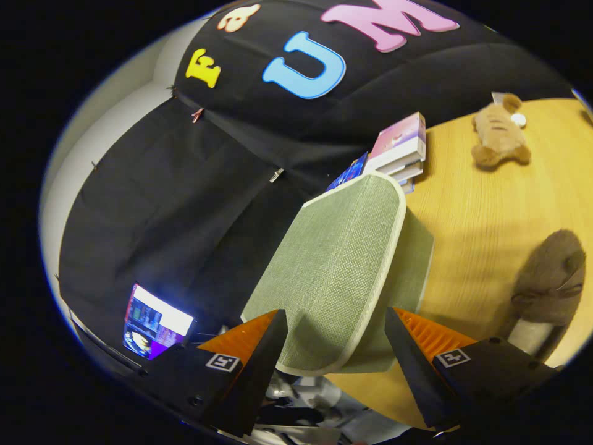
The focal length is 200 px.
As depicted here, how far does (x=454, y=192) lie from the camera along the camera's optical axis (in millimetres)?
297

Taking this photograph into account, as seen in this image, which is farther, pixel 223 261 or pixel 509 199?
pixel 223 261

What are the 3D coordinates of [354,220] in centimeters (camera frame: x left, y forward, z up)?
(-5.5, 18.7, 0.2)

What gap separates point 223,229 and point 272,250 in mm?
281

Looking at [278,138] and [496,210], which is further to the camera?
[278,138]

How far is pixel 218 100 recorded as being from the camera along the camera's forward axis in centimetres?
87.6

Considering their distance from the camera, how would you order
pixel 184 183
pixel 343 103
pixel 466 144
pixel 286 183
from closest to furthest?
pixel 466 144 → pixel 343 103 → pixel 184 183 → pixel 286 183

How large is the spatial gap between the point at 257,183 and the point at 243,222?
25.8 cm

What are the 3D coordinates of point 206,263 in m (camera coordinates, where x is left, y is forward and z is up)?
(0.467, 0.940, -0.227)

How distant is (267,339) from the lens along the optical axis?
0.101m

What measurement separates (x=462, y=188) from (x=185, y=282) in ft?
3.772

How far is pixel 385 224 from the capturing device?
0.181 metres

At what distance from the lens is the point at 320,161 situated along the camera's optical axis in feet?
3.353

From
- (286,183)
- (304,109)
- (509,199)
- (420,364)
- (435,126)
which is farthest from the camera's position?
(286,183)

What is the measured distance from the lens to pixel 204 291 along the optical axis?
909 millimetres

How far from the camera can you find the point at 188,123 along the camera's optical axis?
1.001 metres

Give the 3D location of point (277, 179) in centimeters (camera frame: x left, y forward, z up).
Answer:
(11.3, 112.8, 27.7)

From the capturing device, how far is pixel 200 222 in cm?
96.4

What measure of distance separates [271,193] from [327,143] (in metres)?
0.423

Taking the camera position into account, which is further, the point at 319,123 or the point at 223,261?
the point at 223,261

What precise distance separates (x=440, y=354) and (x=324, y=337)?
0.337ft

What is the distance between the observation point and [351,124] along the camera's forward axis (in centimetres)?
72.3

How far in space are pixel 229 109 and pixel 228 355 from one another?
121.2cm
